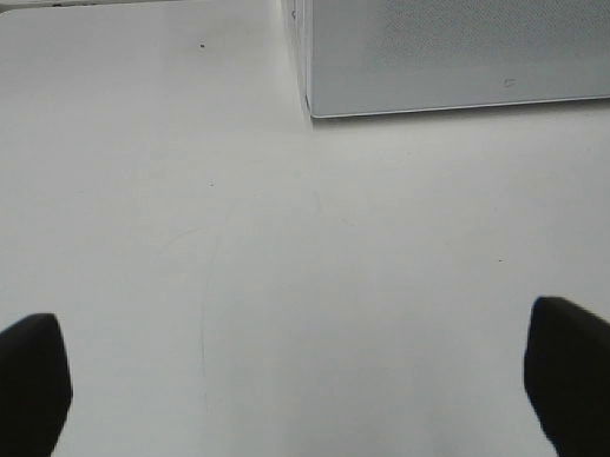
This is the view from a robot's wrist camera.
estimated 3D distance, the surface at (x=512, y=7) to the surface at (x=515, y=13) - 0.6 centimetres
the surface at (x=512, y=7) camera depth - 46.1 centimetres
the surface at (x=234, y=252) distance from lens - 45.0 centimetres
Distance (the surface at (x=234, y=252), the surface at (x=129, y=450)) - 15.8 centimetres
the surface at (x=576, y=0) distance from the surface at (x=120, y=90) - 41.8 centimetres
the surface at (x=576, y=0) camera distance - 46.2 centimetres
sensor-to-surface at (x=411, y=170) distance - 50.5 centimetres
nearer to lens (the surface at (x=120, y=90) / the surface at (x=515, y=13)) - the surface at (x=515, y=13)
